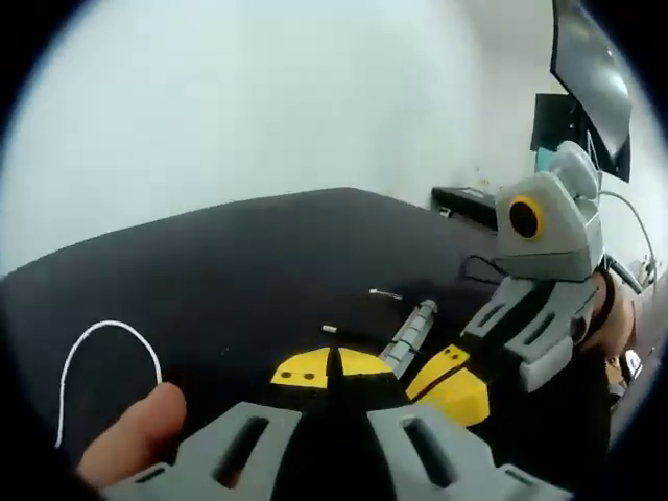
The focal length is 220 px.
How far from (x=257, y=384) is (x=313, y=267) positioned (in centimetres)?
13.9

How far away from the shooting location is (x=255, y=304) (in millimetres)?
165

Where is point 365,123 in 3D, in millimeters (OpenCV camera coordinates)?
(83, -389, 591)

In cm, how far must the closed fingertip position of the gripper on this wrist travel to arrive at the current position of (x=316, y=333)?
2.8

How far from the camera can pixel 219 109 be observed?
31.0 centimetres

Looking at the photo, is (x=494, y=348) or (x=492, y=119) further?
(x=492, y=119)

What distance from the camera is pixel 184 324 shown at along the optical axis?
0.423ft

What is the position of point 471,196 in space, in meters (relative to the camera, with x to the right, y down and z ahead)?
(0.786, -0.324, 1.114)

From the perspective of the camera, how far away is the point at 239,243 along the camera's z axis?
0.26 metres

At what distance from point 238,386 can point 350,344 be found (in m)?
0.08

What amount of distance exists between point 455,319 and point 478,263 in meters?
0.16

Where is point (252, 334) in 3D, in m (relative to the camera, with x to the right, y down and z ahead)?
(-0.060, 0.057, 0.137)

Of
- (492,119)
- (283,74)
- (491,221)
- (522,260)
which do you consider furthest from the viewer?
(492,119)

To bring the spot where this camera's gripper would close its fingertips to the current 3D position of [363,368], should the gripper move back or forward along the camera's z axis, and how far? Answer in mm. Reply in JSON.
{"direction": "back", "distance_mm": 43}

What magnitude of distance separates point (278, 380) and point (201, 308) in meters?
0.11

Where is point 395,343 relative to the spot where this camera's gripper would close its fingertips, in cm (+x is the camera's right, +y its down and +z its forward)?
(4.0, 1.1, 1.1)

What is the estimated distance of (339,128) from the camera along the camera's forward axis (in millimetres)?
538

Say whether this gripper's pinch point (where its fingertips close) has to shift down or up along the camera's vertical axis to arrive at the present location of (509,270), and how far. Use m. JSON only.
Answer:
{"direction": "up", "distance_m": 0.036}

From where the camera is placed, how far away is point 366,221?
0.38m

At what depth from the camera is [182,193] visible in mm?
331

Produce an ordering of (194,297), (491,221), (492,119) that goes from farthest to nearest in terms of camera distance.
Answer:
(492,119), (491,221), (194,297)

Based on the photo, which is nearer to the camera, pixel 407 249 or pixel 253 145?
pixel 407 249

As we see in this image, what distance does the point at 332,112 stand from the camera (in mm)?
495

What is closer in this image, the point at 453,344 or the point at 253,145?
the point at 453,344

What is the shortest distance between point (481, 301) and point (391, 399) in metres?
0.20

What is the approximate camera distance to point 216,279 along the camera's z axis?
0.18m

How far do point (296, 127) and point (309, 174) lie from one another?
128mm
